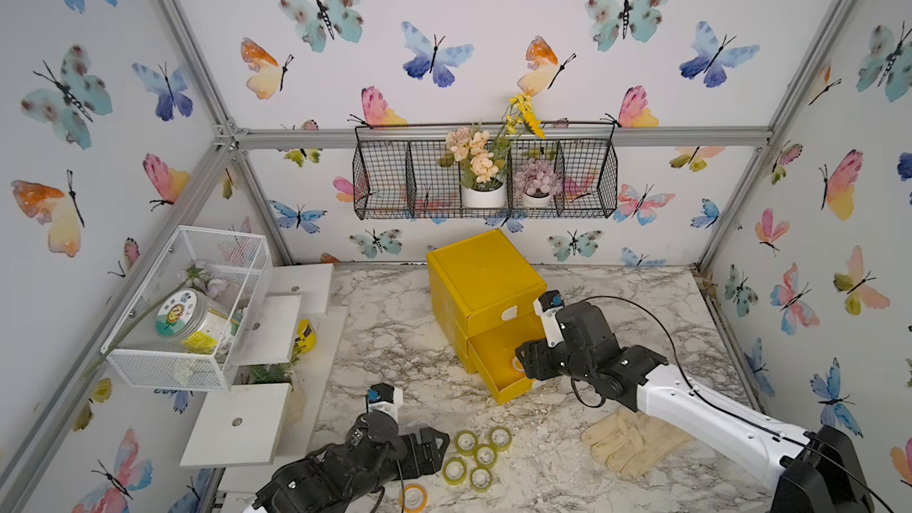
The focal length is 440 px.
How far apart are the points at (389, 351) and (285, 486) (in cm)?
55.6
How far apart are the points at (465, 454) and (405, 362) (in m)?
0.269
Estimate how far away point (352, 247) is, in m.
1.233
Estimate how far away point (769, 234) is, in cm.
100.4
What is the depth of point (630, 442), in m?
0.905
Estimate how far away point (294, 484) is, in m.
0.514
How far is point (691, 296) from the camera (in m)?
1.171
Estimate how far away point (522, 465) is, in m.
0.883
